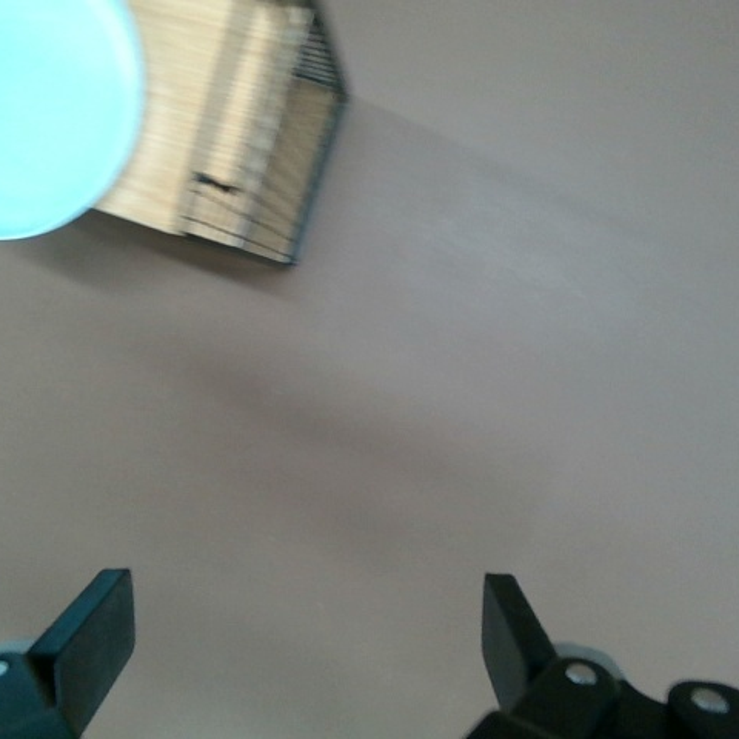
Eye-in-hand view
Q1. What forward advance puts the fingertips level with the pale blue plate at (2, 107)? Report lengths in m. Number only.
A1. 0.231

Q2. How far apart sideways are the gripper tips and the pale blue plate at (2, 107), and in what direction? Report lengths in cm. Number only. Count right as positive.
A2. -20.6

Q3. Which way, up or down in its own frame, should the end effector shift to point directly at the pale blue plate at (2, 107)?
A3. up

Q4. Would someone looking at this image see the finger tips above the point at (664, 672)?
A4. yes

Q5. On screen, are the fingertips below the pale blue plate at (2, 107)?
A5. yes

